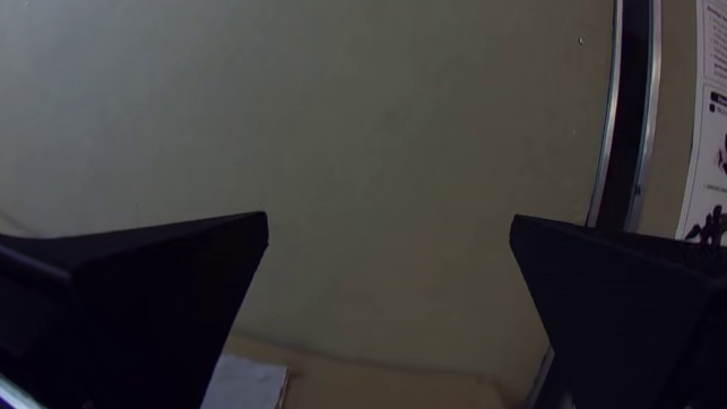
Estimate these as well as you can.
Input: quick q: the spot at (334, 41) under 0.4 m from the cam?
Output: no
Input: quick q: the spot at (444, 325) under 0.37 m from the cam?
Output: no
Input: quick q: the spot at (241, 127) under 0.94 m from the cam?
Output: yes
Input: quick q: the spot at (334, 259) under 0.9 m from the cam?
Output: yes
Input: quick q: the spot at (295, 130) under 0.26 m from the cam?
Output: no
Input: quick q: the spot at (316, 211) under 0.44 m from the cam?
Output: no
